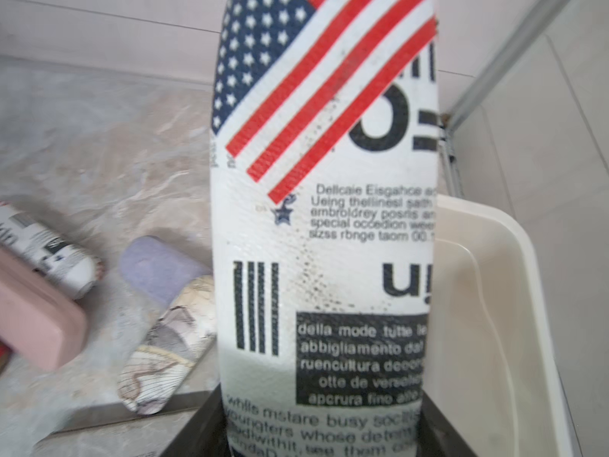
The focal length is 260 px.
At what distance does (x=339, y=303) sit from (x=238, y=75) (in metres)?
0.058

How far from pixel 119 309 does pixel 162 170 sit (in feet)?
0.654

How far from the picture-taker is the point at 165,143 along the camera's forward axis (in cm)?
43.2

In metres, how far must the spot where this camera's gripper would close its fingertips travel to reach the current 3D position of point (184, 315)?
0.231

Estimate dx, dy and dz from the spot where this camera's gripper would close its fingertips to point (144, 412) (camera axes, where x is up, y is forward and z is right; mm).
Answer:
(-131, 182, -177)

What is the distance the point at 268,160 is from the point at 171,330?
0.279 meters

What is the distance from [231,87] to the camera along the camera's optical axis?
0.067 m

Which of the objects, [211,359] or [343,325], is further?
[211,359]

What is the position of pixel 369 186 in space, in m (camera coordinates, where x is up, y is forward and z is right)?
(0.009, 0.061, 0.015)

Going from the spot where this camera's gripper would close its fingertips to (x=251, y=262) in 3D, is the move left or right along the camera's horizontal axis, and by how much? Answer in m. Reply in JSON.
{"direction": "left", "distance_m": 0.017}

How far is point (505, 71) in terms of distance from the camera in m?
0.423

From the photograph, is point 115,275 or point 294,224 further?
point 115,275

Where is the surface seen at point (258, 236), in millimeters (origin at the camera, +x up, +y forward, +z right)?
(-2, 66, -12)

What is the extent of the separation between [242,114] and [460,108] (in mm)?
590

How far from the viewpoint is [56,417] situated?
11.13 inches

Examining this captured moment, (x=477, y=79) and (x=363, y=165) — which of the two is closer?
(x=363, y=165)

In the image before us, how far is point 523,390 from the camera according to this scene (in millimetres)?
205

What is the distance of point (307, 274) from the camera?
6.3 cm

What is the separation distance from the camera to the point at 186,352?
274 mm

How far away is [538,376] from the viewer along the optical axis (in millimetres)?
203

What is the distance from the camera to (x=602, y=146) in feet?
0.951

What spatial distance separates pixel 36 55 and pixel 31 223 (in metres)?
0.288

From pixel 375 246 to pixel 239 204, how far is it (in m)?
0.036

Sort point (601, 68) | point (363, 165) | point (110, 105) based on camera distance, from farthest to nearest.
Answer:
point (110, 105)
point (601, 68)
point (363, 165)

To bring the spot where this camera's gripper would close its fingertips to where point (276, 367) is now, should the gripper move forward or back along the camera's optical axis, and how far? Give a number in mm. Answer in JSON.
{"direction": "back", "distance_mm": 27}

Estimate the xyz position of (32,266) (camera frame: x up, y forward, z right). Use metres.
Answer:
(-0.042, 0.306, -0.315)

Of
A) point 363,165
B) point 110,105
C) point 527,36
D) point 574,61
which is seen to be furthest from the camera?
point 110,105
